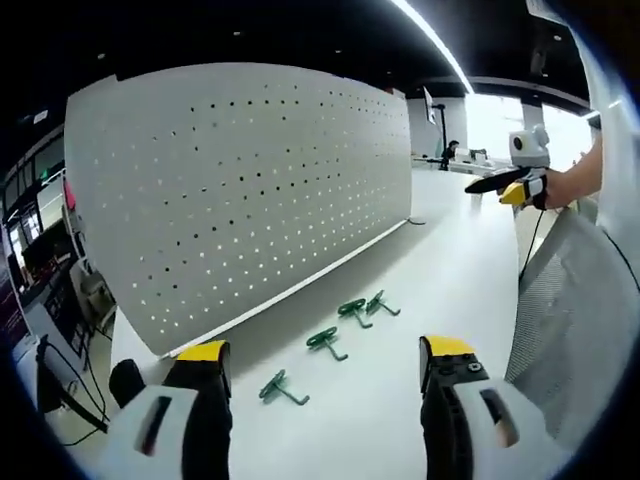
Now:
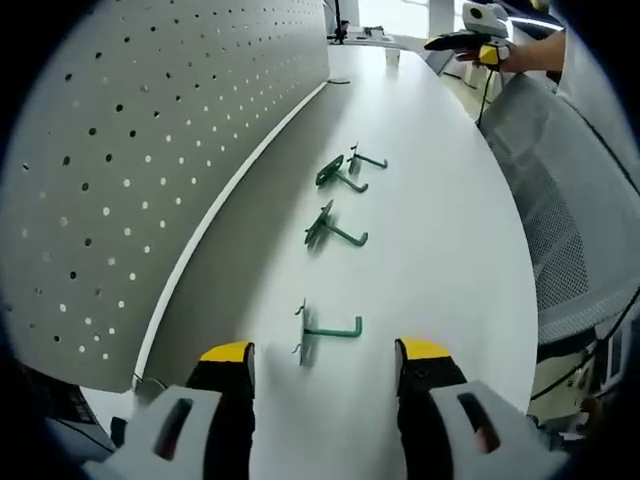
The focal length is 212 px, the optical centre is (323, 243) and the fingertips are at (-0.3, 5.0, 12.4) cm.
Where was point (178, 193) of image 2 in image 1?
[253, 282]
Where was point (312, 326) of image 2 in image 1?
[280, 385]
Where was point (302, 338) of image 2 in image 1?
[270, 387]
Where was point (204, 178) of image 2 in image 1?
[271, 281]
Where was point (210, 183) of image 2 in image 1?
[273, 286]
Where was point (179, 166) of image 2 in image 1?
[259, 268]
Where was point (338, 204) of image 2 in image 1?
[342, 331]
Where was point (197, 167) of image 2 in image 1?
[270, 272]
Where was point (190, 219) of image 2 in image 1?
[251, 301]
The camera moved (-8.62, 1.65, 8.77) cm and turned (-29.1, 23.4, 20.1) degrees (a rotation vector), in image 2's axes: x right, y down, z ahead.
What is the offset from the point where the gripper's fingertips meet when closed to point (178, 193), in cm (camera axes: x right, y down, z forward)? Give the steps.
Match in image 1: (253, 282)
Lens distortion: too large to triangulate
Estimated depth: about 15.2 cm
Right of the camera: about -12.8 cm
Down from the camera: about -4.5 cm
From the fingertips = (right, down, depth) - fingertips = (-12.8, -4.5, 15.2) - (-0.3, 5.0, 12.4) = (-12.5, -9.5, 2.8) cm
Would the fingertips close on that exact spot? no
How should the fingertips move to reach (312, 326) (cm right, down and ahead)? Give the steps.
Match in image 1: (280, 385)
Lens distortion: too large to triangulate
Estimated depth: about 14.2 cm
Right of the camera: about -0.7 cm
Down from the camera: about 5.8 cm
From the fingertips = (right, down, depth) - fingertips = (-0.7, 5.8, 14.2) - (-0.3, 5.0, 12.4) = (-0.4, 0.8, 1.8) cm
Would the fingertips close on that exact spot? no
